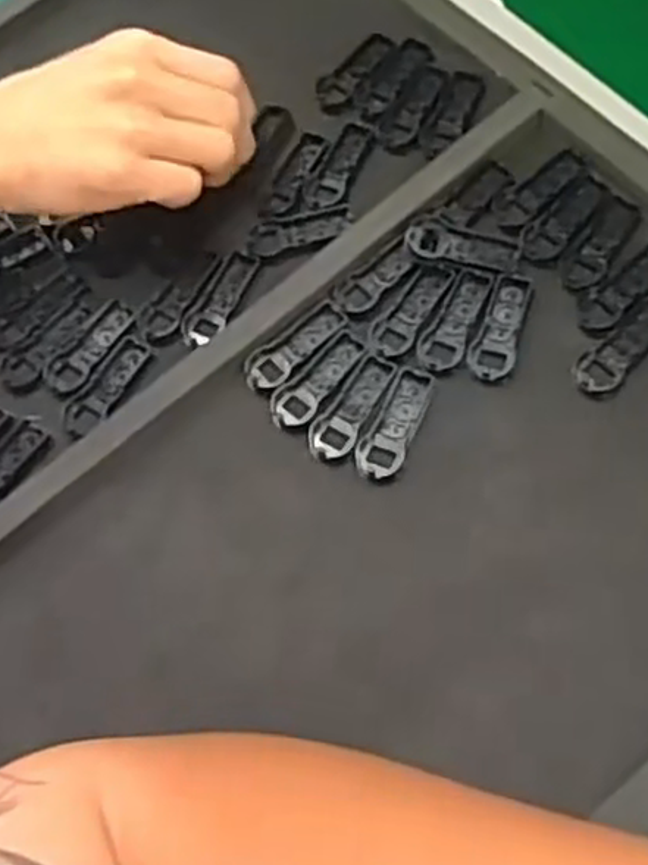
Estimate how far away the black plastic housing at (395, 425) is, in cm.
46.0
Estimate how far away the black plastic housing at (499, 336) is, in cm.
47.2
